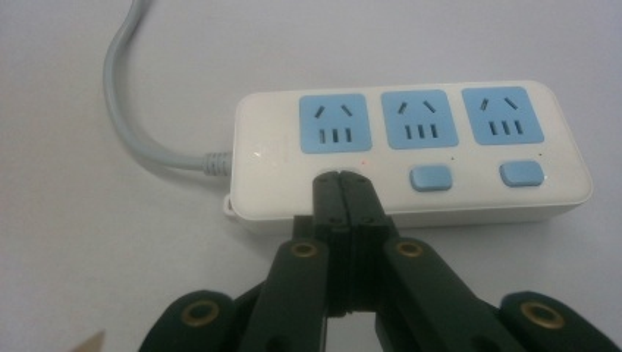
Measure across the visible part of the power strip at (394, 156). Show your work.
True size: about 16.3 cm
Opposite edges: (233, 164), (576, 149)
Size in pixels = sqrt((576 - 233)^2 + (164 - 149)^2) = 343 px
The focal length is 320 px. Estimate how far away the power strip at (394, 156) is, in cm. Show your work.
Depth = focal length * true size / size in pixels = 320 * 16.3 / 343 = 15.2 cm
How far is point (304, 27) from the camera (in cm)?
22.5
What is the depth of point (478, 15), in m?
0.23
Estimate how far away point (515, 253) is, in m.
0.16
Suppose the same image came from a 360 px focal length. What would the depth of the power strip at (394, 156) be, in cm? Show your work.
Depth = focal length * true size / size in pixels = 360 * 16.3 / 343 = 17.1 cm
